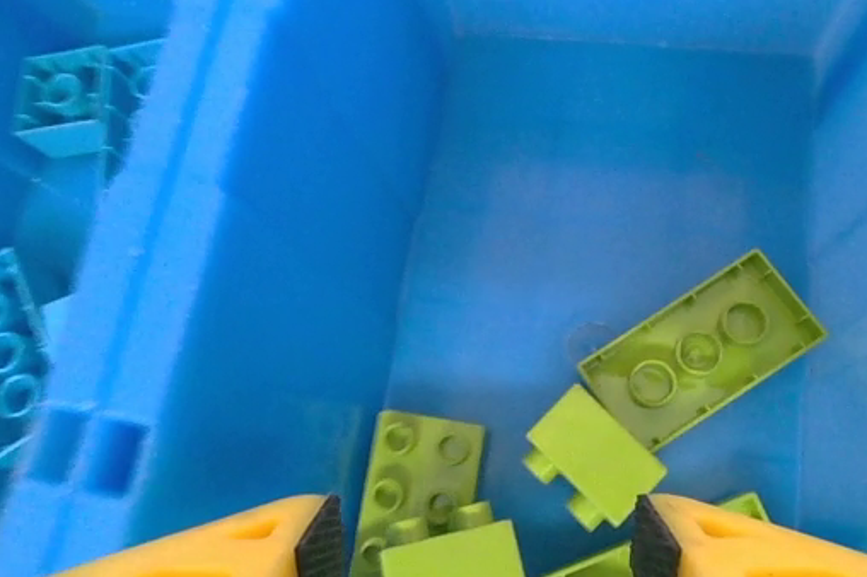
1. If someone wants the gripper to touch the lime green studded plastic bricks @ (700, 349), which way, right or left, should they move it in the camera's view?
Right.
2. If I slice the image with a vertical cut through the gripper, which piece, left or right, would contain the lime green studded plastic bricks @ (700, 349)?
Right.
